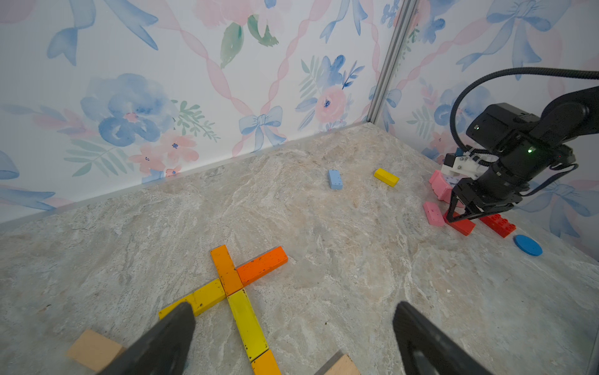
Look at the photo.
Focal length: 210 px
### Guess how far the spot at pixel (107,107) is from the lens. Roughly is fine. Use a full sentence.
The camera's distance to the spot at pixel (107,107) comes out to 0.40 meters.

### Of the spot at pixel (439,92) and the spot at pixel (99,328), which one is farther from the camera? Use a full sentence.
Given the spot at pixel (99,328) and the spot at pixel (439,92), the farther one from the lens is the spot at pixel (439,92).

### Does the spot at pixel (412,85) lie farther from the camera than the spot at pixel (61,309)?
Yep.

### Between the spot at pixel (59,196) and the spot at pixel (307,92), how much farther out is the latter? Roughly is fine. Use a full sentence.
Along the depth axis, the spot at pixel (307,92) lies beyond the spot at pixel (59,196) by 0.21 meters.

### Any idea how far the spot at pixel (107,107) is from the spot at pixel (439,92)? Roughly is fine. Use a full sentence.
The spot at pixel (107,107) and the spot at pixel (439,92) are 0.87 meters apart.

